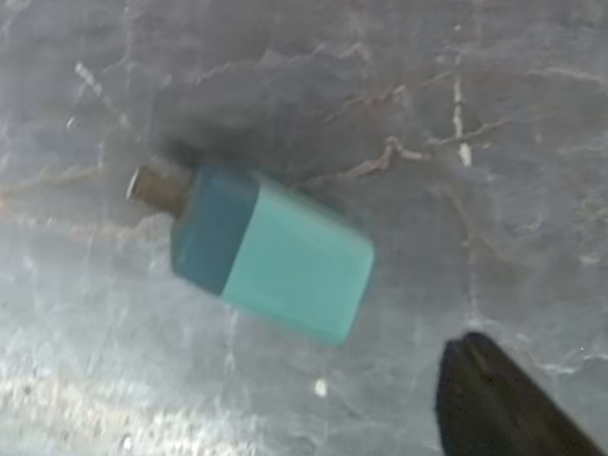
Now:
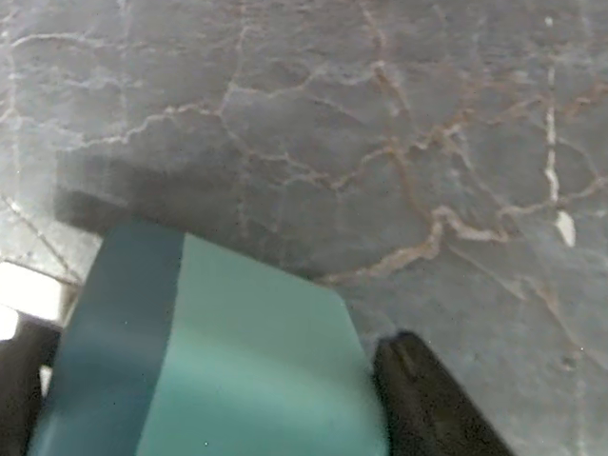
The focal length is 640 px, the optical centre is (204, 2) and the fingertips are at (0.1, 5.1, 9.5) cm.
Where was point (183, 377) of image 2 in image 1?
[266, 210]
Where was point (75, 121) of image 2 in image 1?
[167, 67]
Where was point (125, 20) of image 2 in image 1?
[203, 7]
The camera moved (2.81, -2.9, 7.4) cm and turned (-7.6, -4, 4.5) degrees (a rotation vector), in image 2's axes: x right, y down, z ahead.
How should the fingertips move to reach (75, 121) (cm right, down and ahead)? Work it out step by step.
In image 1: (167, 67)
Lens distortion: small
Without the rotation = (167, 67) rotated by (7.6, 4, -4.5) degrees = (214, -17)
Disparity in x = 214 − 75 = 139 px
Pixels from centre = 214 − 204 = 10 px
Depth = (focal length × move right − pixels from centre × move ahead) ÷ disparity = (640 × 2.81 − 10 × 7.4) ÷ 139 = (1798.4 − 74) ÷ 139 = 1724.4 ÷ 139 = 12.4 cm
Right of the camera ≈ -2.5 cm
Down from the camera ≈ 2.1 cm
Offset = (right, down, depth) − fingertips = (-2.5, 2.1, 12.4) − (0.1, 5.1, 9.5) = (-2.6, -3.0, 2.9) cm
Between the fingers? no
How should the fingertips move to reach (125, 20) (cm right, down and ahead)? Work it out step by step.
In image 1: (203, 7)
Lens distortion: small
Without the rotation = (203, 7) rotated by (7.6, 4, -4.5) degrees = (245, -80)
Disparity in x = 245 − 125 = 120 px
Pixels from centre = 245 − 204 = 41 px
Depth = (focal length × move right − pixels from centre × move ahead) ÷ disparity = (640 × 2.81 − 41 × 7.4) ÷ 120 = (1798.4 − 303.4) ÷ 120 = 1495 ÷ 120 = 12.5 cm
Right of the camera = (x − centre x) × depth ÷ focal length = (125 − 204) × 12.5 ÷ 640 = -1.5 cm
Down from the camera = (y − centre y) × depth ÷ focal length = (20 − 2) × 12.5 ÷ 640 = 0.4 cm
Offset = (right, down, depth) − fingertips = (-1.5, 0.4, 12.5) − (0.1, 5.1, 9.5) = (-1.6, -4.7, 3.0) cm
Between the fingers? no
